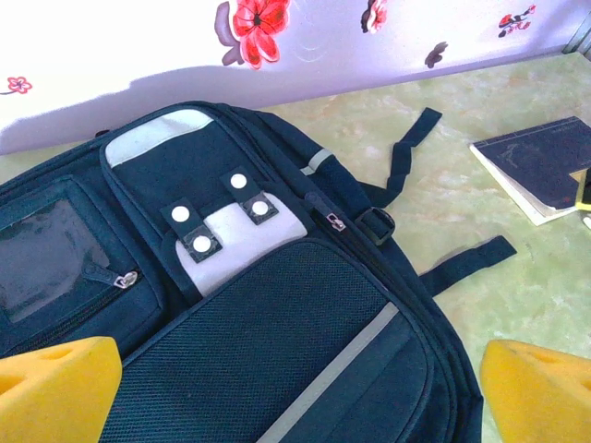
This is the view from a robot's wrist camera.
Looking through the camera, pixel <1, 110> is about 0.379 m away.
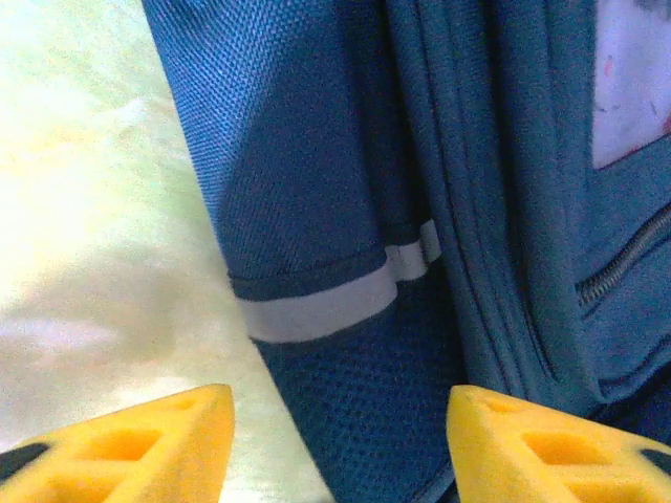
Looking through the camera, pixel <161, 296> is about 0.104 m away.
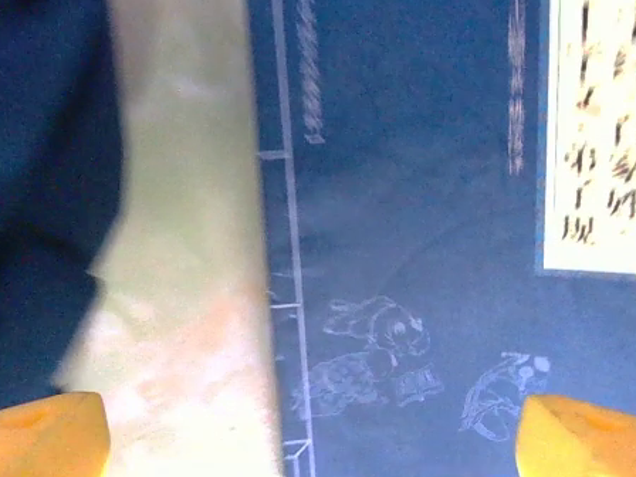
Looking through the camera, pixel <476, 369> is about 0.186 m away.
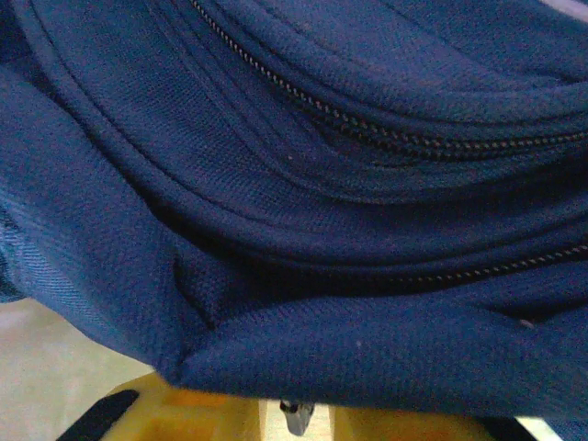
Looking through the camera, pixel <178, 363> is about 0.059 m away.
